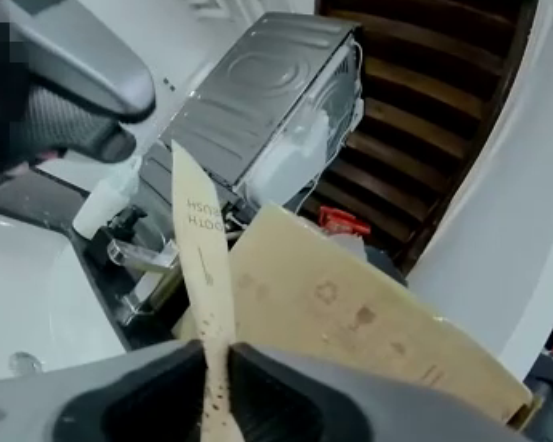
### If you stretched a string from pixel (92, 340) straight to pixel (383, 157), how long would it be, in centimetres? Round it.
204 centimetres

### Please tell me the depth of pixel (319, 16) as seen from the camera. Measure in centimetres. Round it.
88 centimetres

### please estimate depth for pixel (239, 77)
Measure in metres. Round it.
0.89 metres

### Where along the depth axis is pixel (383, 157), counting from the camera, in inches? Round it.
73 inches

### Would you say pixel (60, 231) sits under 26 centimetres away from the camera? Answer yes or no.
no

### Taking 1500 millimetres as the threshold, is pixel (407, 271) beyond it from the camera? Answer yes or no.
yes

